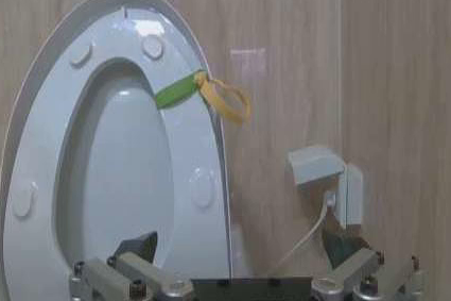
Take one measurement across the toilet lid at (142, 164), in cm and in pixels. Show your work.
True size ≈ 36.5 cm
Edges: (2, 171), (224, 161)
Size in pixels = sqrt((224 - 2)^2 + (171 - 161)^2) = 222 px
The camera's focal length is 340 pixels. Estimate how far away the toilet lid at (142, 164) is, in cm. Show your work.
Distance = focal length * true size / size in pixels = 340 * 36.5 / 222 = 55.9 cm
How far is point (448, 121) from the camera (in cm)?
46.4
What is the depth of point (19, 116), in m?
0.57
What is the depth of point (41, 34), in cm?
87.0
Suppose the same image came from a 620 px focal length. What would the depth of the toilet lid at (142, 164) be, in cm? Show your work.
Distance = focal length * true size / size in pixels = 620 * 36.5 / 222 = 101.9 cm
